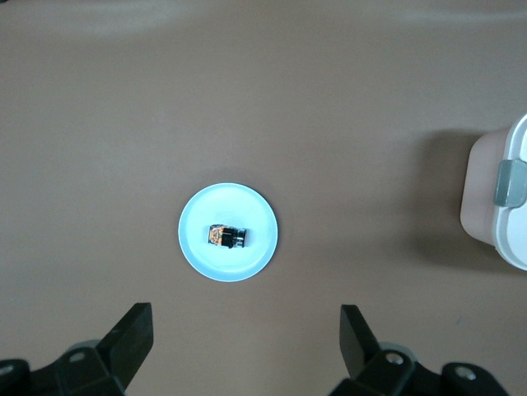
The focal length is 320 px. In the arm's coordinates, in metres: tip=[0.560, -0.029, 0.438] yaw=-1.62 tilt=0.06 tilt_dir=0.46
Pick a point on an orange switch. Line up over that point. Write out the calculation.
Orange switch: pixel (226, 236)
Going straight down, the gripper lands at: (267, 225)
Gap right in the image ≈ -0.074 m
Gap up in the image ≈ -0.015 m
Image right, in the arm's axes = (cos(yaw), sin(yaw)) = (cos(-1.62), sin(-1.62)) = (-0.049, -0.999)
Image up, in the arm's axes = (-sin(yaw), cos(yaw)) = (0.999, -0.049)
Move = gap right × image right + gap up × image up = -0.074 × (-0.049, -0.999) + (-0.015) × (0.999, -0.049) = (-0.011, 0.075) m
Goal = tip + move = (0.560, -0.029) + (-0.011, 0.075) = (0.549, 0.046) m
Distance to move = √((-0.011)² + 0.075²) = 0.076 m
Lined up before moving (within 0.02 m)? 0.076 ≥ 0.02, so no
